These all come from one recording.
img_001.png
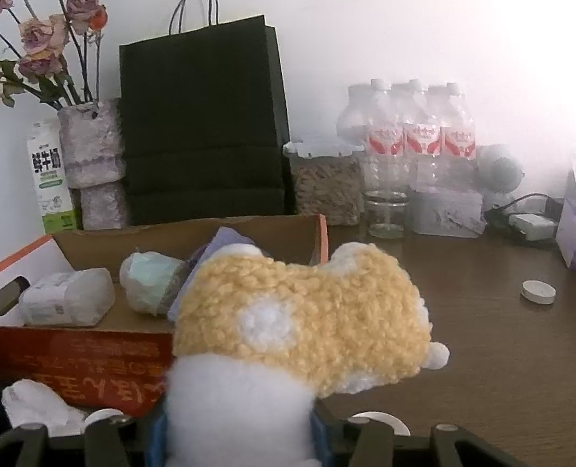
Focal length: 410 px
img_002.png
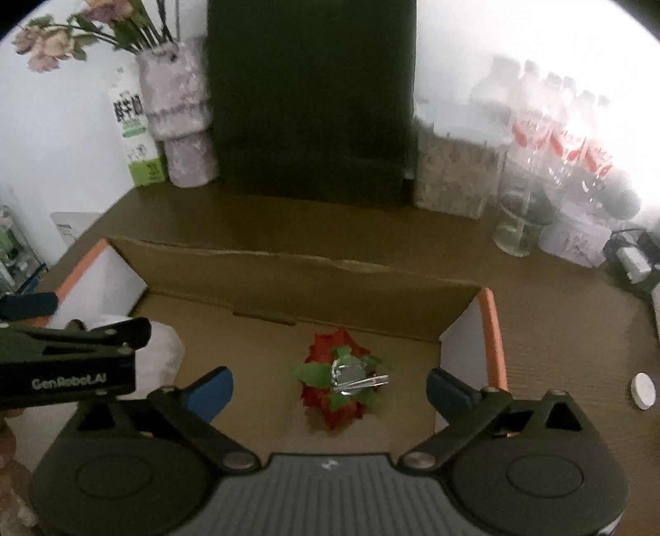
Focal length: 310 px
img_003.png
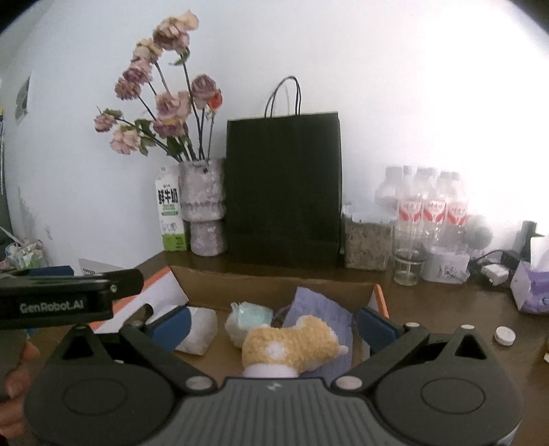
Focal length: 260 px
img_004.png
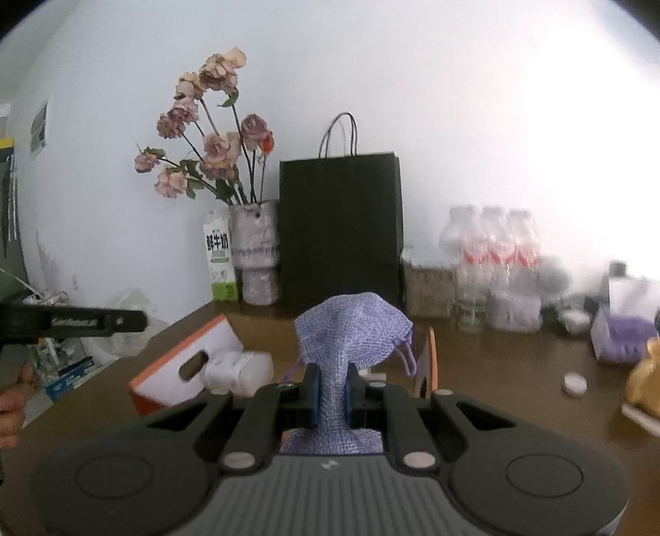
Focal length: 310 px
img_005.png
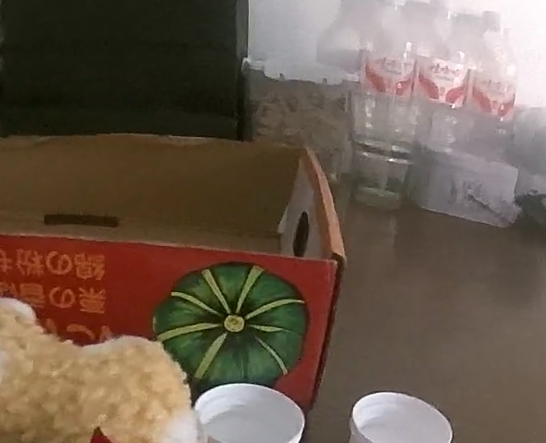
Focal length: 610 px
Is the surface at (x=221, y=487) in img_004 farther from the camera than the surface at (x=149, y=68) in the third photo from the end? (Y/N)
N
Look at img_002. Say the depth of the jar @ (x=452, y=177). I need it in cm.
33 centimetres
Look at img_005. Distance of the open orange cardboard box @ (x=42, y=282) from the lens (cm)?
23 centimetres
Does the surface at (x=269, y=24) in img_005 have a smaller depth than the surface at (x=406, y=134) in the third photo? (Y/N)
N
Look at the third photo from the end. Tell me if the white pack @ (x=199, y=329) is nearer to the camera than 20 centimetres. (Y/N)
N
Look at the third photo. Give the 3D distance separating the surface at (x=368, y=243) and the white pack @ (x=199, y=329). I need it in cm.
37 centimetres
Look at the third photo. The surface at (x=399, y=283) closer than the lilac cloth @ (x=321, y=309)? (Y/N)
N
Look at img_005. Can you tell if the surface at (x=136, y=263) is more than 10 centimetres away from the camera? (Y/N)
Y
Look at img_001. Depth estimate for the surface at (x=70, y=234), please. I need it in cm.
44 centimetres
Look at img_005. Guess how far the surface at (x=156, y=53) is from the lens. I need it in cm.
61 centimetres
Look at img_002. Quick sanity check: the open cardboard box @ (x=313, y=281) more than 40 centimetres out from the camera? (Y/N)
N
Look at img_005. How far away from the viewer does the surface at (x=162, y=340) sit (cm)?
23 centimetres
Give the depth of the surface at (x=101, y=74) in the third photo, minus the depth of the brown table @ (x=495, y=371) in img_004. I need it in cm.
25 centimetres
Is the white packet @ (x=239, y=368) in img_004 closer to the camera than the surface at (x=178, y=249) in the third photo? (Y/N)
Y
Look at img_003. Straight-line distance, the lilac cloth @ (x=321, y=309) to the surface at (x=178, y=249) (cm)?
49 centimetres
